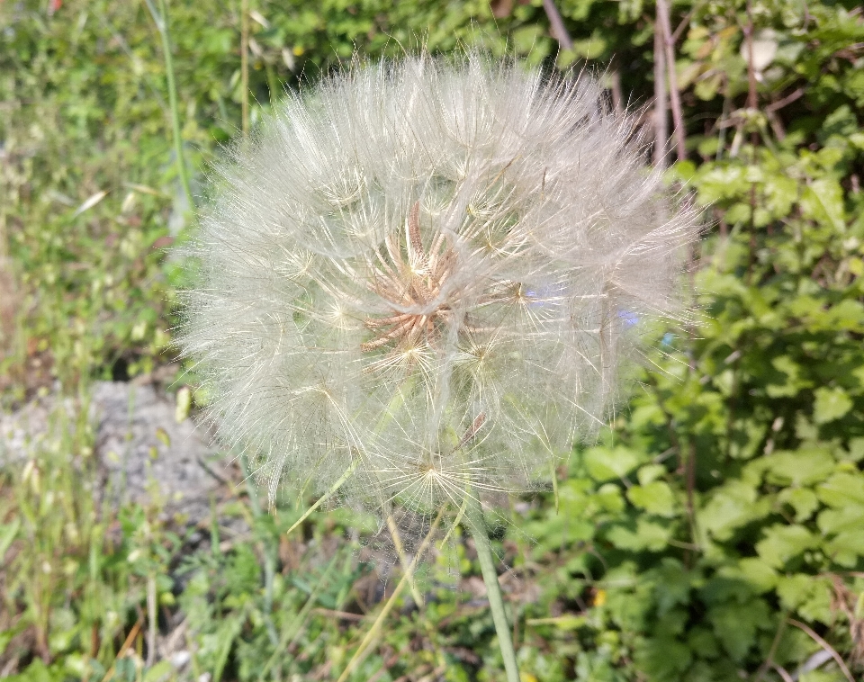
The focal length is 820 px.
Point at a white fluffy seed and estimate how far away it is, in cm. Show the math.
Position in the image: (429, 278)
Edge pixels: (210, 404), (642, 163)
Apparent size = sqrt((642 - 210)**2 + (404 - 163)**2) = 495 px
Actual size ~ 9.3 cm
Distance = focal length * actual size / apparent size = 820 * 9.3 / 495 = 15.4 cm
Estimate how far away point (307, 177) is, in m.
0.16
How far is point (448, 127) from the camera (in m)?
0.16
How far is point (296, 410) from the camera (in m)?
0.15
